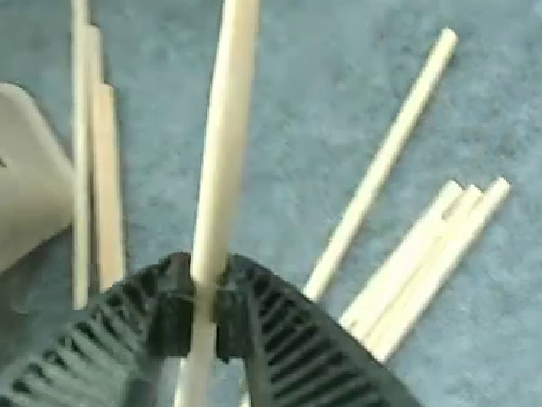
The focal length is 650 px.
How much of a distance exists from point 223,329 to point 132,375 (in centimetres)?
3.0

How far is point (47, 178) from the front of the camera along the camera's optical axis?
0.877 feet

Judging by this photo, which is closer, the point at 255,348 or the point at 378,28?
the point at 255,348

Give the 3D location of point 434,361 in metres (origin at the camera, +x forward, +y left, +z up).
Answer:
(0.253, -0.061, -0.058)

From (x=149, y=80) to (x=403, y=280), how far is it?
132mm

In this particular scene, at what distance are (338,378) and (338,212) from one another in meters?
0.163

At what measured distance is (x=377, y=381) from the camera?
0.096 metres

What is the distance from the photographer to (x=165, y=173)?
0.275 meters

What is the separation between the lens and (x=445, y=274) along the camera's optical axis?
248 mm

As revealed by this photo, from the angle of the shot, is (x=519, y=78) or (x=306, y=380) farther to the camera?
(x=519, y=78)

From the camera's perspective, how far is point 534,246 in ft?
0.800

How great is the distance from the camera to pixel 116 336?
105 mm

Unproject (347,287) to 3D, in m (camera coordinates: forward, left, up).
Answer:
(0.260, -0.030, -0.033)

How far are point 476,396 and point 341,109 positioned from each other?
11.7 cm

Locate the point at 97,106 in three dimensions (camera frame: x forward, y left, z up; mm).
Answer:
(278, 75, 42)

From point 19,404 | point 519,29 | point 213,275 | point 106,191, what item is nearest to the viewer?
point 19,404

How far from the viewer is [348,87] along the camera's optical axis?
255 millimetres

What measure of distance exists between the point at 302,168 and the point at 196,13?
0.261 ft

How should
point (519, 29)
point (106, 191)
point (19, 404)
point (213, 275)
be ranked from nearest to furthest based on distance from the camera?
point (19, 404) → point (213, 275) → point (519, 29) → point (106, 191)

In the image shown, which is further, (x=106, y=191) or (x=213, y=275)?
(x=106, y=191)

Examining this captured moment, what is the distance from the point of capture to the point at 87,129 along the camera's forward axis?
0.920ft

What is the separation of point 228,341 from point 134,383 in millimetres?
30

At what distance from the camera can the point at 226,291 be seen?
4.84 inches
